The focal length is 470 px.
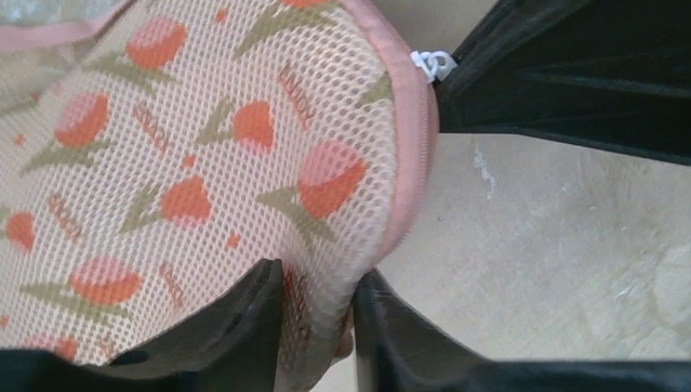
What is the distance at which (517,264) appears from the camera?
252 mm

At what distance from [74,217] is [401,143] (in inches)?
5.42

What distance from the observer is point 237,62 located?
162mm

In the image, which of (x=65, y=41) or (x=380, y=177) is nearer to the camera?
(x=380, y=177)

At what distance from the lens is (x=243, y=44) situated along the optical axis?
16.0 centimetres

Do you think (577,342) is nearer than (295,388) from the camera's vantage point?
No

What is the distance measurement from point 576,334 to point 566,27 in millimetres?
199

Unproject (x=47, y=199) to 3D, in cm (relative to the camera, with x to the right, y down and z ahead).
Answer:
(-12.3, 0.1, 18.9)

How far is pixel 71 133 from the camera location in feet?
0.61

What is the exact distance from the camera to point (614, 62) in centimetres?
11.3

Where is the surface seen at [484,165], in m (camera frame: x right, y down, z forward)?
(0.074, -0.016, 0.246)

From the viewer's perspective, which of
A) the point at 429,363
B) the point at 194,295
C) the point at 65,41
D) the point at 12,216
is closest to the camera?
the point at 429,363

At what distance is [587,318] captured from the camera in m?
0.25

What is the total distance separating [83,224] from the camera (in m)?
0.18

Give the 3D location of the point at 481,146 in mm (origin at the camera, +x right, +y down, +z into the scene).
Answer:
(72, -26, 245)

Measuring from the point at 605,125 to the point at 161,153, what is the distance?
150 millimetres

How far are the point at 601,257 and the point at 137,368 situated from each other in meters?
0.25

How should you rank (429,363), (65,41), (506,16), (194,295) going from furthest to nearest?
(65,41), (194,295), (506,16), (429,363)

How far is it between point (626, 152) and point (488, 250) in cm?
13.2

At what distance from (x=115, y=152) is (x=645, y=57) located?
178 millimetres

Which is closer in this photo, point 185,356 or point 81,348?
point 185,356

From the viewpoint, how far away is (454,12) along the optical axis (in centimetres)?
23.8

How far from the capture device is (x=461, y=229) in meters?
0.25
